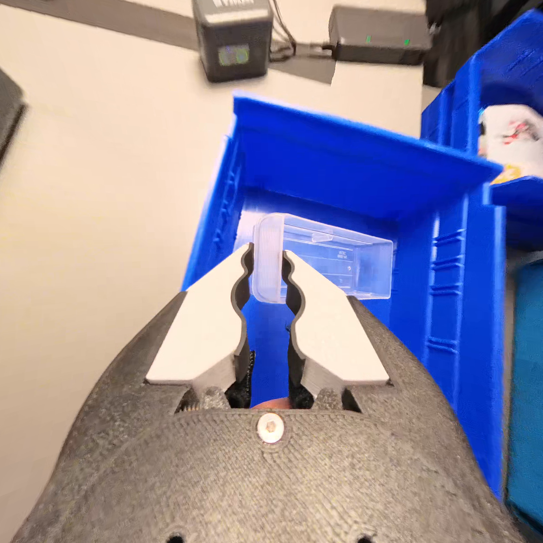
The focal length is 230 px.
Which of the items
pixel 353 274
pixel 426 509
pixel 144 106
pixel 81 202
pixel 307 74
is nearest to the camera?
pixel 426 509

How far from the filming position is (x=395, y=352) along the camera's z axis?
73 millimetres

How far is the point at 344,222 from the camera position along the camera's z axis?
26.4cm

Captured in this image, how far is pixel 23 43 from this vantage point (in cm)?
24.7

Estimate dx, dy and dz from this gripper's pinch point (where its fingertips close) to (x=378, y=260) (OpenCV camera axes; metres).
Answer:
(0.093, 0.005, 0.042)

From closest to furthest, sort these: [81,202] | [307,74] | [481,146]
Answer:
[81,202] → [307,74] → [481,146]

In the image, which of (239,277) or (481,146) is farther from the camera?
(481,146)

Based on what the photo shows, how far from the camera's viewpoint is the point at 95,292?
222 mm

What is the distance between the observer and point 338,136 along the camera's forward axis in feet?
0.572

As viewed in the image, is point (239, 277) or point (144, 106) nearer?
point (239, 277)

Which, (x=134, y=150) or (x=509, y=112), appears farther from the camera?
(x=509, y=112)

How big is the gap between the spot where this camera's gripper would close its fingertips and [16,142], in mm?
294

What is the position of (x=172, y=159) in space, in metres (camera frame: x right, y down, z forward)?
(-0.108, -0.123, 0.251)

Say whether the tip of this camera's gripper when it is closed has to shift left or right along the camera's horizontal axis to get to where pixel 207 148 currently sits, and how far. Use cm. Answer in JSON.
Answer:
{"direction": "left", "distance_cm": 7.1}

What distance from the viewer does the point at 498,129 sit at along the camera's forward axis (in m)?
0.334

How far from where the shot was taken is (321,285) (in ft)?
0.333

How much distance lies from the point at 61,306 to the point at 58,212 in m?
0.093

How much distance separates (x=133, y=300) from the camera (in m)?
0.225

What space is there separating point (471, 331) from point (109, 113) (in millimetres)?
399

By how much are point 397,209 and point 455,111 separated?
0.701 feet

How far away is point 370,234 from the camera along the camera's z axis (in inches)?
10.46

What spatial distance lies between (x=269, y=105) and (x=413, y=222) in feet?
0.624

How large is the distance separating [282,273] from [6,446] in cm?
28.4

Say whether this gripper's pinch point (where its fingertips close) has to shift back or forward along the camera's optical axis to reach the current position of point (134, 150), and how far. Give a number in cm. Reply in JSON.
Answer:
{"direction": "forward", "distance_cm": 9.3}

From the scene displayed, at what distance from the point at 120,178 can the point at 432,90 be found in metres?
0.607

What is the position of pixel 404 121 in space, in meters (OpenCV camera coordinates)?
(0.172, -0.194, 0.295)

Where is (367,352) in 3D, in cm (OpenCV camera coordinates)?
(3.0, 2.6, 7.2)
